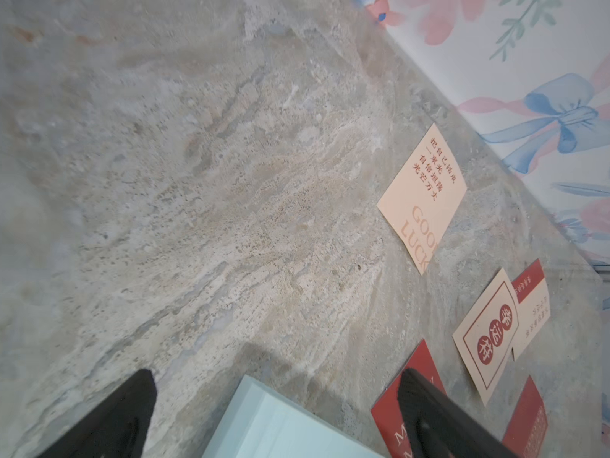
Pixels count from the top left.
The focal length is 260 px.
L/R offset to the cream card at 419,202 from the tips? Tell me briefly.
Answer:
15.4 cm to the right.
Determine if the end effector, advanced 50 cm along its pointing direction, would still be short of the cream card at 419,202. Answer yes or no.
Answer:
No.
